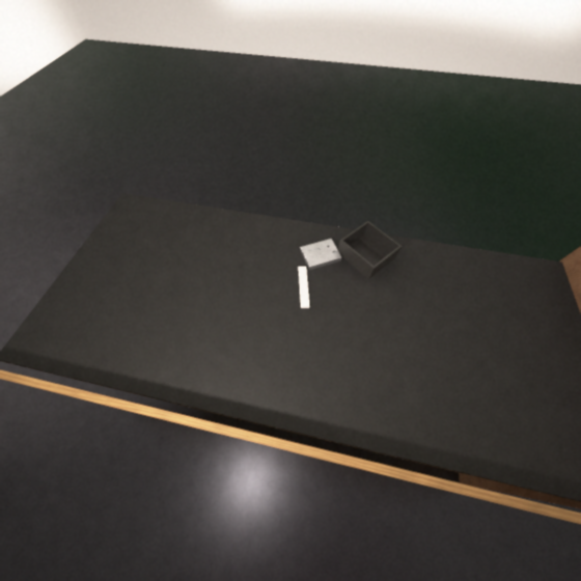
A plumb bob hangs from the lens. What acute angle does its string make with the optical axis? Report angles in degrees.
30
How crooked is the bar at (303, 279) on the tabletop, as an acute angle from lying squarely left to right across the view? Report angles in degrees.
88
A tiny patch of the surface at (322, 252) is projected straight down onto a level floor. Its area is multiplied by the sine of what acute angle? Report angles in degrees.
88
